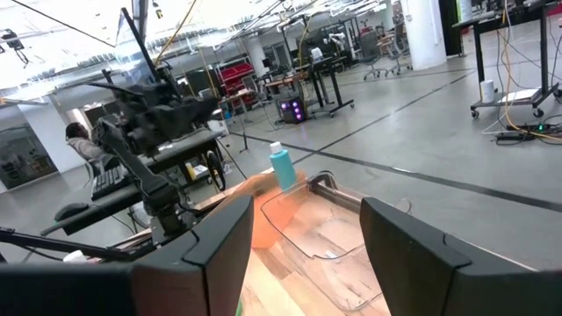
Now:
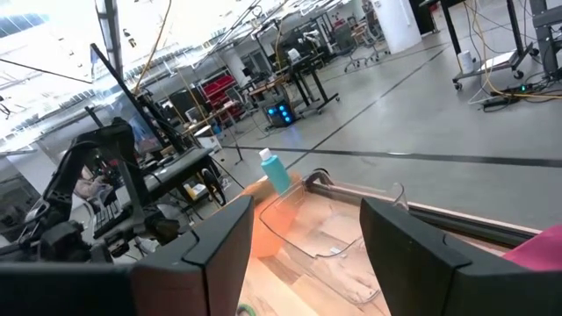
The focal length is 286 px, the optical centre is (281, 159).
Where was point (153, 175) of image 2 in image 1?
[158, 148]
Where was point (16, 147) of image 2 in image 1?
[28, 96]
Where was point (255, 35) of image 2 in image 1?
[282, 28]
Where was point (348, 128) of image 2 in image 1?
[357, 136]
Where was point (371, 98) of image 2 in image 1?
[385, 111]
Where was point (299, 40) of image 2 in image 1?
[324, 40]
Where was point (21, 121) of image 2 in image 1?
[37, 73]
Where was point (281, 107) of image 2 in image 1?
[294, 103]
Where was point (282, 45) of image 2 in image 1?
[306, 42]
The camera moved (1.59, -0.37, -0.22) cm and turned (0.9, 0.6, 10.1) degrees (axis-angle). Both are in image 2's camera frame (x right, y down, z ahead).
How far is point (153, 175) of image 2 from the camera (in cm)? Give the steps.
Same point in image 1: (158, 148)
Lens distortion: small
With the camera's turn undone = (158, 148) rotated by (-0.9, -0.6, -10.1) degrees = (155, 175)
Disparity in x = 155 - 153 = 2 px, too small to triangulate
Estimated depth ≈ 148.3 cm
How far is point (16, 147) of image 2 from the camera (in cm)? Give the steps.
Same point in image 1: (28, 96)
Lens distortion: small
With the camera's turn undone = (28, 96) rotated by (-0.9, -0.6, -10.1) degrees = (16, 146)
Disparity in y = 146 - 147 = -1 px, too small to triangulate
Estimated depth ≈ 474.5 cm
